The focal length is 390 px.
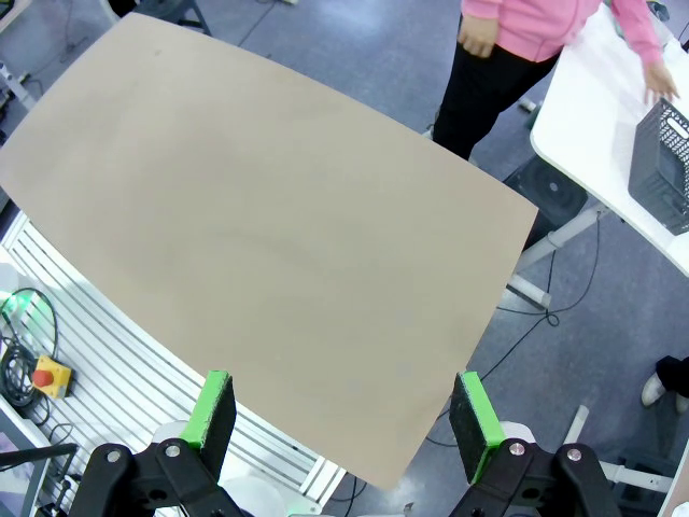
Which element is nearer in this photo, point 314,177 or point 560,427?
point 314,177

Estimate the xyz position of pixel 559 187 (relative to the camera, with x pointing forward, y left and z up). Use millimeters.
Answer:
(1258, -774, 286)

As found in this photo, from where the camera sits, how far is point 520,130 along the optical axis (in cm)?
183.2

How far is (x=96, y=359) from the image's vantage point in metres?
0.717

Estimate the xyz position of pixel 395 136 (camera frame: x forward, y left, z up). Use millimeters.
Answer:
(740, -97, 258)

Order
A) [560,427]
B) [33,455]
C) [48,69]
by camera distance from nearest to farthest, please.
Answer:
[33,455] < [560,427] < [48,69]

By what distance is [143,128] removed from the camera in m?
0.720

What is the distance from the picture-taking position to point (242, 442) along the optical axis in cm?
69.4

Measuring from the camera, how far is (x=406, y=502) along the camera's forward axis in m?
1.357

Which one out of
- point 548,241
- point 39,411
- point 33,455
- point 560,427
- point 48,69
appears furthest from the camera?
point 48,69

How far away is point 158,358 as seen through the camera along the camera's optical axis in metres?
0.729

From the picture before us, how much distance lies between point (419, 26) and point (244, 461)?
7.698 feet

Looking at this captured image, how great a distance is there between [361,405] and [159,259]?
0.431m

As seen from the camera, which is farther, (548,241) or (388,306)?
(548,241)

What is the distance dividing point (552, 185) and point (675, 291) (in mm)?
1240

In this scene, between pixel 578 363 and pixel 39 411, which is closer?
pixel 39 411

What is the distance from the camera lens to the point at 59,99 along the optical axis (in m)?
0.742

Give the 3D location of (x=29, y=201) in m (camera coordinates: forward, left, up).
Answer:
(0.661, 0.713, 0.145)

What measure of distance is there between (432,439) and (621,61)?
5.080 feet

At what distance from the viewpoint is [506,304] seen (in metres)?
1.571

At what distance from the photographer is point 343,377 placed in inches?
24.02

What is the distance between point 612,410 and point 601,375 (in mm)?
193

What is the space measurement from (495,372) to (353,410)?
1100 millimetres
